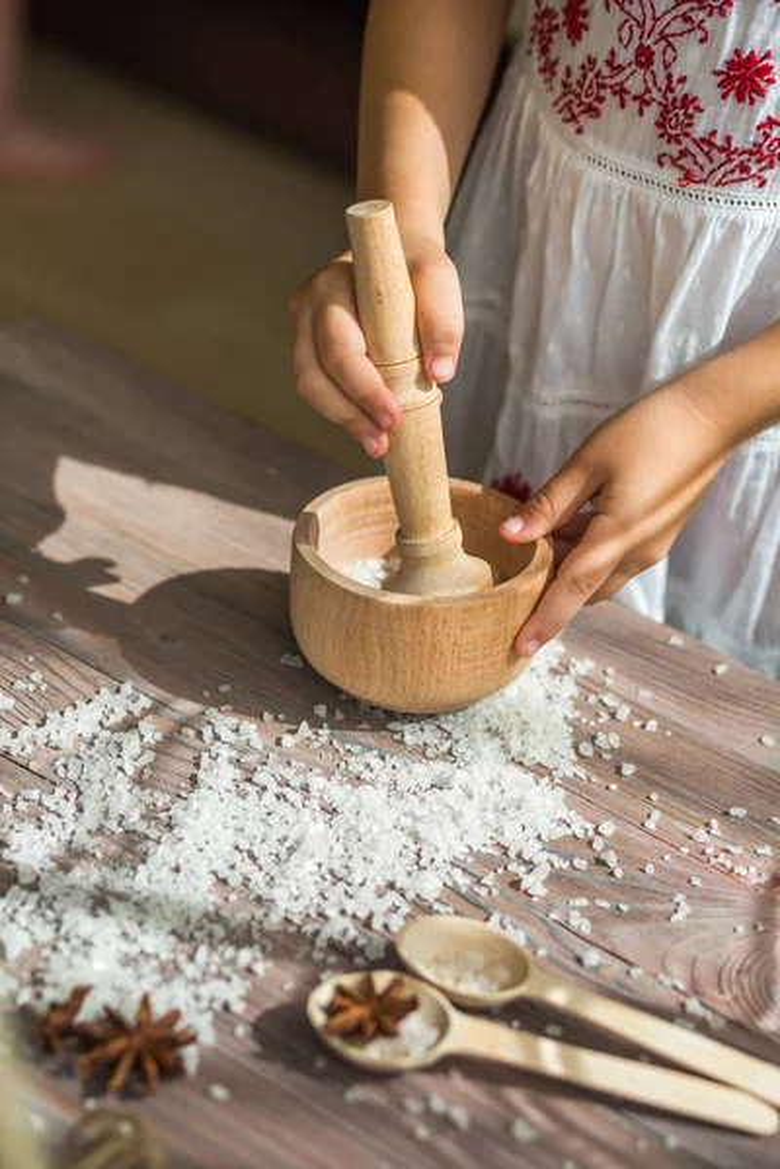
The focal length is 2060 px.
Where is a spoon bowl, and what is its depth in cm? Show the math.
Pixel: (387, 1047)
Endpoints: (307, 1012), (447, 1035)
Size in the image = √((447 - 307)² + (1035 - 1012)²) = 142 px
Actual size ≈ 4.8 cm
Depth = focal length · actual size / size in the image = 2060 · 4.8 / 142 = 69.6 cm
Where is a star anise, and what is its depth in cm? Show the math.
Pixel: (135, 1047)
Endpoints: (78, 1058), (194, 1039)
Size in the image = √((194 - 78)² + (1058 - 1039)²) = 118 px
Actual size ≈ 3.9 cm
Depth = focal length · actual size / size in the image = 2060 · 3.9 / 118 = 68.1 cm
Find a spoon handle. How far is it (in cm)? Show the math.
Pixel: (615, 1076)
Endpoints: (451, 1033), (775, 1123)
Size in the image = √((775 - 451)² + (1123 - 1033)²) = 336 px
Actual size ≈ 11.3 cm
Depth = focal length · actual size / size in the image = 2060 · 11.3 / 336 = 69.3 cm
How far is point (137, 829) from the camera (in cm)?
78.5
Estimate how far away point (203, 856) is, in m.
0.77
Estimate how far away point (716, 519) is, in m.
1.01
